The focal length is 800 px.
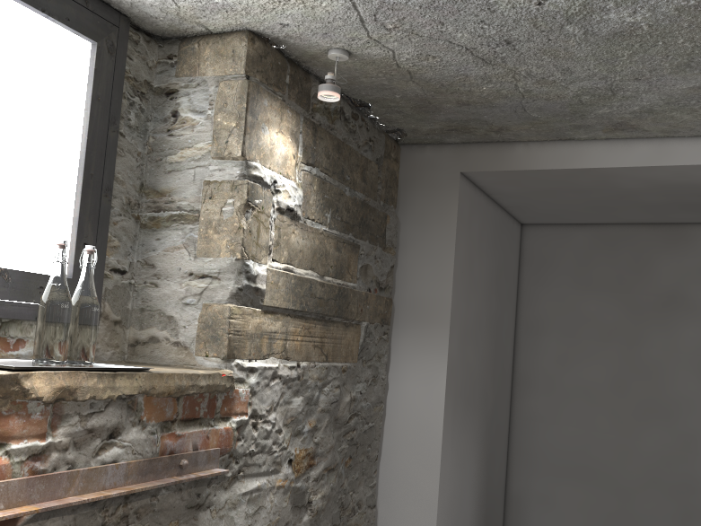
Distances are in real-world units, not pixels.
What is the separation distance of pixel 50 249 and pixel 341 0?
1.09 metres

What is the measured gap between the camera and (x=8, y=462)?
1.68 meters

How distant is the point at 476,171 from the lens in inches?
143

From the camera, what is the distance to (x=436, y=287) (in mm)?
3629

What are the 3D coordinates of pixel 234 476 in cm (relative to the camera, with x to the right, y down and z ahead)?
(-36, 67, 249)

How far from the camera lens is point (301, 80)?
111 inches

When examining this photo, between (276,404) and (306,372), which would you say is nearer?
(276,404)

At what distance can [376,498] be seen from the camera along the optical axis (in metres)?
3.61

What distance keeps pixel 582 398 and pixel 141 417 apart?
10.5 ft

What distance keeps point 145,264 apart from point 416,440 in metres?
1.58

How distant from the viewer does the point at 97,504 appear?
1.92m

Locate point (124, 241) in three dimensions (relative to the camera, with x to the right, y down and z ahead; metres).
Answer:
(-0.71, -0.07, 2.57)

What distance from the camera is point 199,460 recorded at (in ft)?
7.43

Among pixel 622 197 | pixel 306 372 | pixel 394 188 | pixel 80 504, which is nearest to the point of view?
pixel 80 504

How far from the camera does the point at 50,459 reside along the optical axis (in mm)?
1787

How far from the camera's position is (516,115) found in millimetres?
3191

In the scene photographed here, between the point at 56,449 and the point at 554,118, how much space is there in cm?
226

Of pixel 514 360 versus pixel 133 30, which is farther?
pixel 514 360

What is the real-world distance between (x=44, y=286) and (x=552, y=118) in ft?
6.58

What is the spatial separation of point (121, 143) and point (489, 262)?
7.33 feet

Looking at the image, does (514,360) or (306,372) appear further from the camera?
(514,360)

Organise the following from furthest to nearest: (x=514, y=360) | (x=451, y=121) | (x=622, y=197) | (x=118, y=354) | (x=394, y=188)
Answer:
1. (x=514, y=360)
2. (x=622, y=197)
3. (x=394, y=188)
4. (x=451, y=121)
5. (x=118, y=354)

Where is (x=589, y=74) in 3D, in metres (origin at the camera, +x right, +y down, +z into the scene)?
(0.81, -0.64, 2.67)
